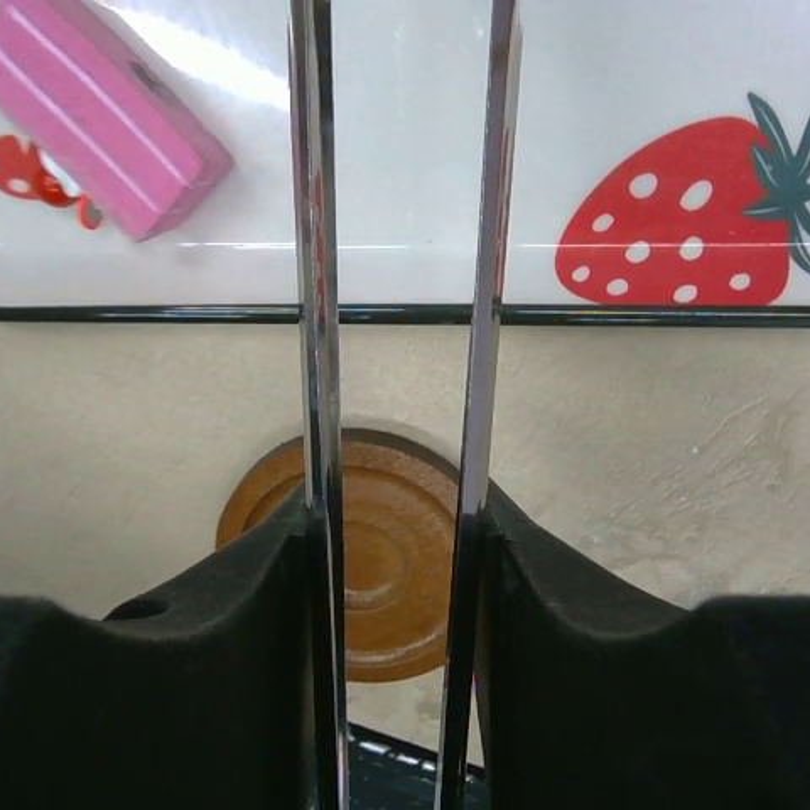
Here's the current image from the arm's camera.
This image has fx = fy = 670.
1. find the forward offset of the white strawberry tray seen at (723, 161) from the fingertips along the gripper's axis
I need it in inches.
4.0 inches ahead.
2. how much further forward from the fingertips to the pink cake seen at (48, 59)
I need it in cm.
The pink cake seen at (48, 59) is 10.3 centimetres ahead.
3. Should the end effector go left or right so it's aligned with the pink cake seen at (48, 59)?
Left, judging by the image.
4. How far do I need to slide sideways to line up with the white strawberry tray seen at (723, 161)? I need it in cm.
Close to 9.7 centimetres right.
